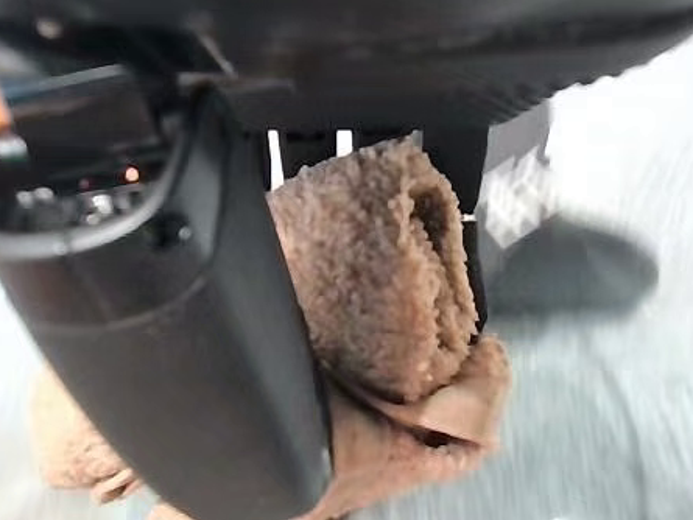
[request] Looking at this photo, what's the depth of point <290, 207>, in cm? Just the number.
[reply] 10.5
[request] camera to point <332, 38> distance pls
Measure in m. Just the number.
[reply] 0.055
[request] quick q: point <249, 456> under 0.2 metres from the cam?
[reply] yes
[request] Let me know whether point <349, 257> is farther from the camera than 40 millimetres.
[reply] yes
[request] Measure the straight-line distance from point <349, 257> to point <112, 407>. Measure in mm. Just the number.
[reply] 52
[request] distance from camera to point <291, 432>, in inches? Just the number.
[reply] 3.2
